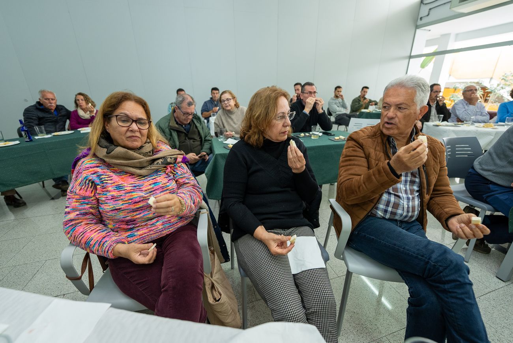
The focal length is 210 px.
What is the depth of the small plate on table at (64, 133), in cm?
316.8
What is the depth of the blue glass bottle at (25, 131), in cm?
283.6
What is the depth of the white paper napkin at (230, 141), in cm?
255.5
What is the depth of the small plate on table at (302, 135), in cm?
292.6
